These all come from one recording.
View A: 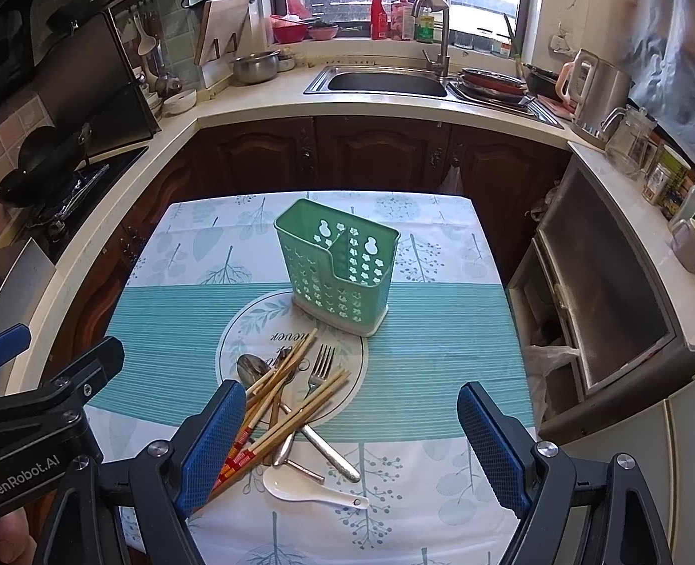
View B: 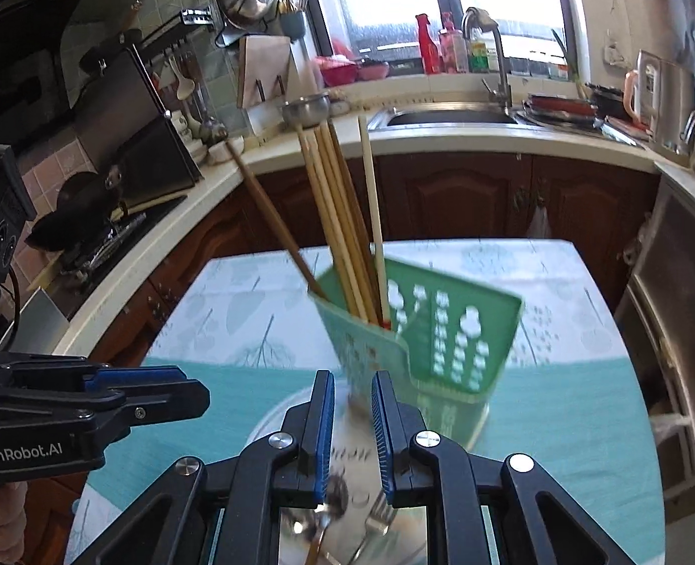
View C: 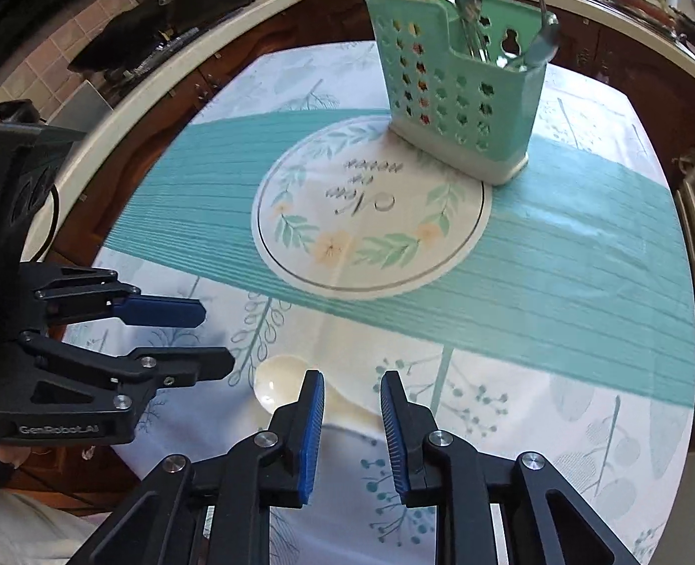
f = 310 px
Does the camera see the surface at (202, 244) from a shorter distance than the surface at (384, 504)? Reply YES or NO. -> NO.
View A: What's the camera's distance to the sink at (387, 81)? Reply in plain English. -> Depth: 959 mm.
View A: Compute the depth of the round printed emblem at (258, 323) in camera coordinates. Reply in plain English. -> Close to 462 mm.
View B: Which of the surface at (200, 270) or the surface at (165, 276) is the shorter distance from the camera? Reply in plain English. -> Looks like the surface at (165, 276).
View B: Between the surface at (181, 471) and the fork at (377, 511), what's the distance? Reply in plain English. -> It's about 212 mm.
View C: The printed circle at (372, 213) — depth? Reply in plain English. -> Depth: 247 mm.
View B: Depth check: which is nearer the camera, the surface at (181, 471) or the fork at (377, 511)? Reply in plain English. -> The surface at (181, 471) sits closer.
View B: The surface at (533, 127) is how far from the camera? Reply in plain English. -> Around 627 mm.
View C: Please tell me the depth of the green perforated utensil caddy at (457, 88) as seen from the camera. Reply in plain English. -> About 192 mm.
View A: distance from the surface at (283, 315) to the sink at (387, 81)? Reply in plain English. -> Best guess: 959 mm.
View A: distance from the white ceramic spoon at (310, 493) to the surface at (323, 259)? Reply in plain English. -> Just about 283 mm.
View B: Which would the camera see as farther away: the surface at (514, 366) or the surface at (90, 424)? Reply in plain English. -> I think the surface at (514, 366).
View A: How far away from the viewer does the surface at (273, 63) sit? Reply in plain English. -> Estimated at 918 mm.
